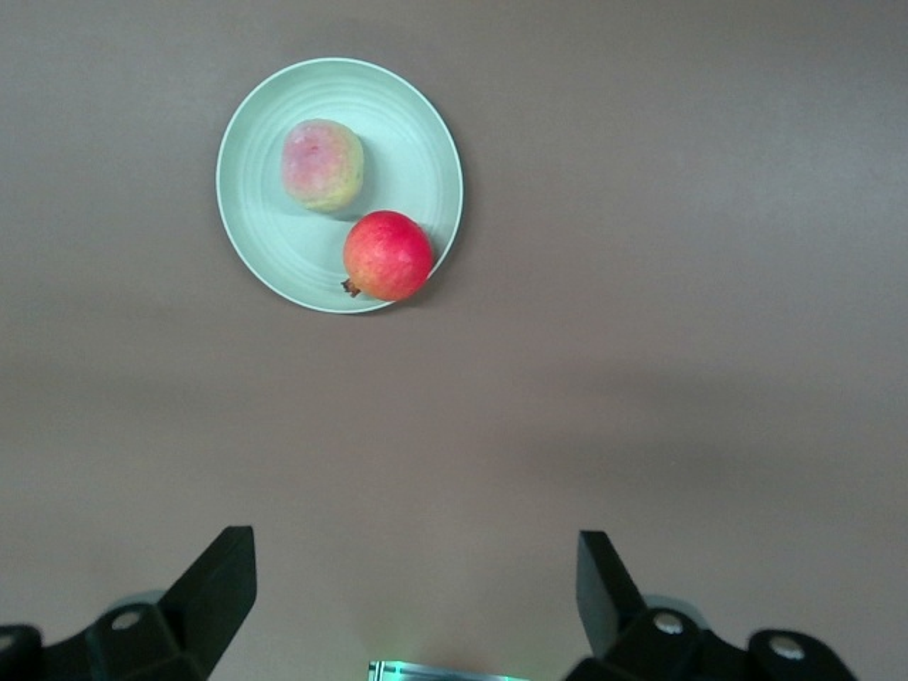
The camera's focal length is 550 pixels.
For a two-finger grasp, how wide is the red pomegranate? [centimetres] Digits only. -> 7.6
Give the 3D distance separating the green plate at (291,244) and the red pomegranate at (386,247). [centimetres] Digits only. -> 12.4
